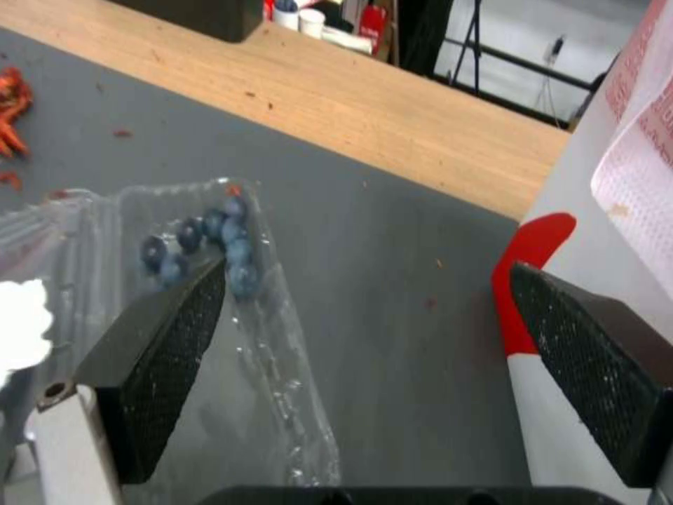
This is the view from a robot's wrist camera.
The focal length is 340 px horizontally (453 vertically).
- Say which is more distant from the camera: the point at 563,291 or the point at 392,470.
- The point at 392,470
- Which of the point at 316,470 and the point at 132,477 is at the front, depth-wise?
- The point at 132,477
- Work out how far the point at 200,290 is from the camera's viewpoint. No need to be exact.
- Around 10 cm
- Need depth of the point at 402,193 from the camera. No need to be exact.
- Around 36 cm
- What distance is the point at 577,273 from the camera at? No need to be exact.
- Around 18 cm
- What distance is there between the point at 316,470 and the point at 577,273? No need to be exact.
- Around 17 cm
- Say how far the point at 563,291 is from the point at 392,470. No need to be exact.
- Around 14 cm
